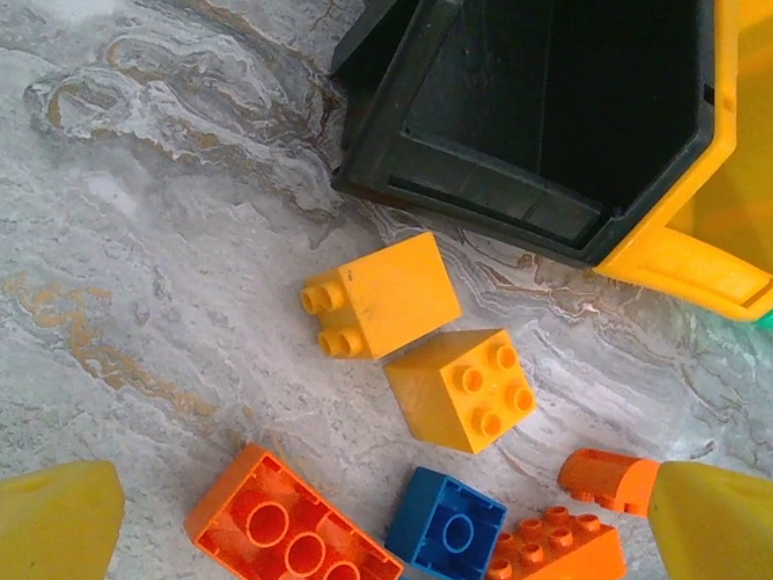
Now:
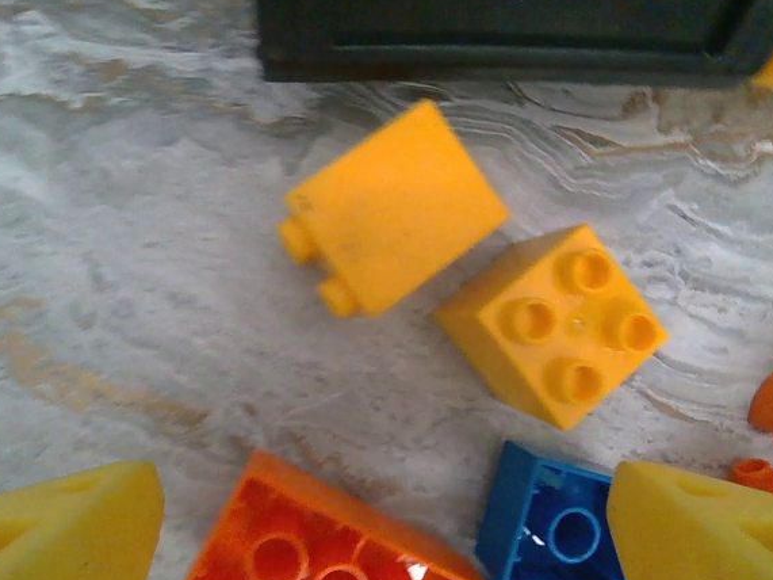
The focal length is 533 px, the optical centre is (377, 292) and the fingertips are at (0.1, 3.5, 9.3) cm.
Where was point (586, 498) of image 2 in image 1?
[466, 510]
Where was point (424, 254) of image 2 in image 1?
[410, 326]
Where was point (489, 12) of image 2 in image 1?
[474, 191]
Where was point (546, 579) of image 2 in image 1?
[437, 561]
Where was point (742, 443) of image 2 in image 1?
[552, 496]
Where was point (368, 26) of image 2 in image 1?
[409, 179]
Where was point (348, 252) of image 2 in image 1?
[368, 314]
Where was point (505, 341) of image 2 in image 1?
[453, 389]
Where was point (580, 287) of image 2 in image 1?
[498, 366]
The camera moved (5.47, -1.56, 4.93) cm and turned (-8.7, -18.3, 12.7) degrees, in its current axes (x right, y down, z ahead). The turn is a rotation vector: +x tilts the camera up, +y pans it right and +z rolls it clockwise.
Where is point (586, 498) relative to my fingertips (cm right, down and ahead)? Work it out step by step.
In image 1: (466, 510)
Lens distortion: small
With the camera's turn undone = (466, 510) rotated by (8.7, 18.3, -12.7) degrees = (690, 395)
Parallax in x = 690 - 586 = 104 px
Pixels from centre = 690 - 377 = 313 px
Depth = (focal length × move right - pixels from centre × move ahead) / parallax = (533 × 5.47 - 313 × 4.93) / 104 = (2915.51 - 1543.09) / 104 = 1372.42 / 104 = 13.2 cm
Right of the camera = (x - centre x) × depth / focal length = (586 - 377) × 13.2 / 533 = 5.2 cm
Down from the camera = (y - centre y) × depth / focal length = (498 - 292) × 13.2 / 533 = 5.1 cm
Offset = (right, down, depth) - fingertips = (5.2, 5.1, 13.2) - (0.1, 3.5, 9.3) = (5.1, 1.6, 3.9) cm
Between the fingers? no
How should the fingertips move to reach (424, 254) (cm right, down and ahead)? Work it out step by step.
In image 1: (410, 326)
Lens distortion: small
With the camera's turn undone = (410, 326) rotated by (8.7, 18.3, -12.7) degrees = (588, 216)
Parallax in x = 588 - 424 = 164 px
Pixels from centre = 588 - 377 = 211 px
Depth = (focal length × move right - pixels from centre × move ahead) / parallax = (533 × 5.47 - 211 × 4.93) / 164 = (2915.51 - 1040.23) / 164 = 1875.28 / 164 = 11.4 cm
Right of the camera = (x - centre x) × depth / focal length = (424 - 377) × 11.4 / 533 = 1.0 cm
Down from the camera = (y - centre y) × depth / focal length = (254 - 292) × 11.4 / 533 = -0.8 cm
Offset = (right, down, depth) - fingertips = (1.0, -0.8, 11.4) - (0.1, 3.5, 9.3) = (0.9, -4.3, 2.1) cm
Between the fingers? no
